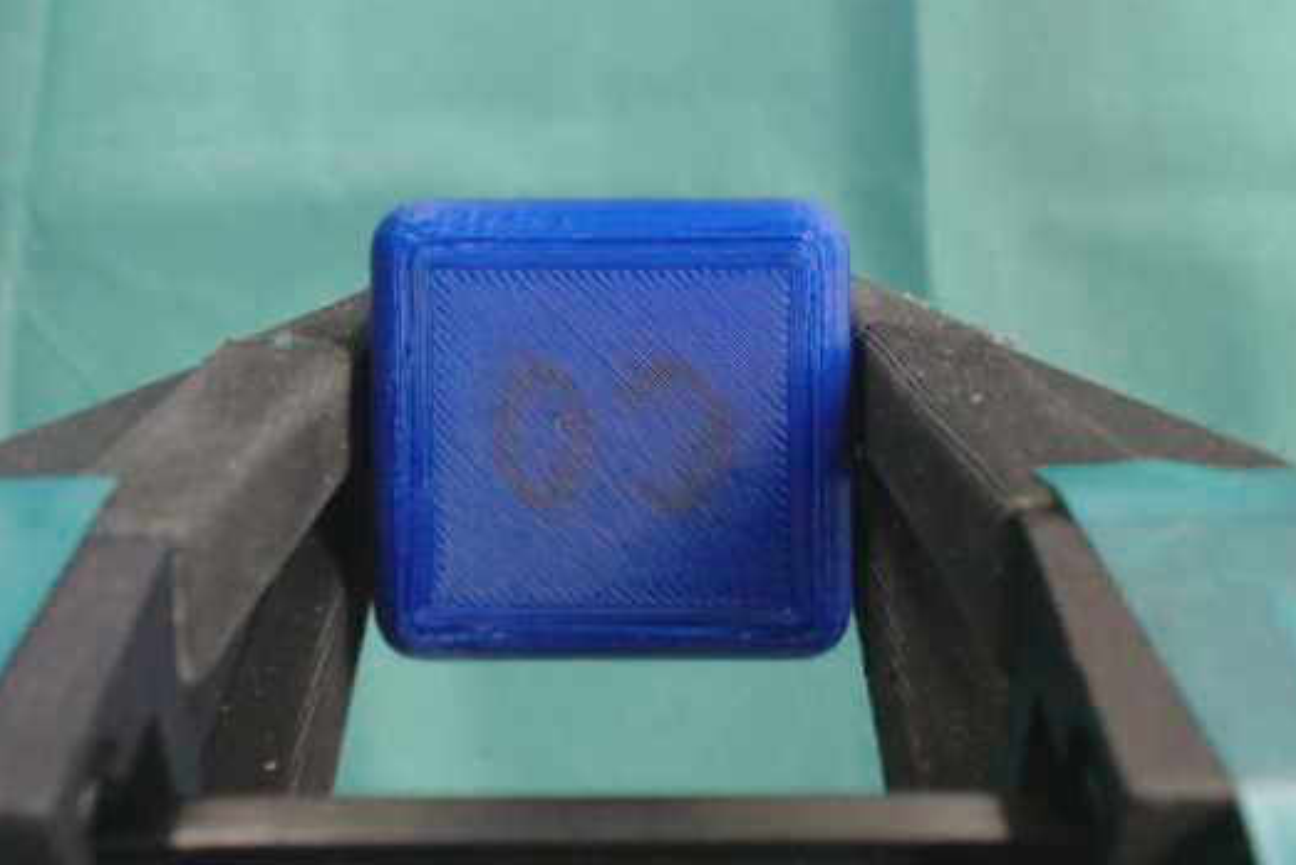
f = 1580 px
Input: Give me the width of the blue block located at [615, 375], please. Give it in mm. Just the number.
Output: 41
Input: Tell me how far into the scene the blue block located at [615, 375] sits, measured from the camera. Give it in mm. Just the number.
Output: 138
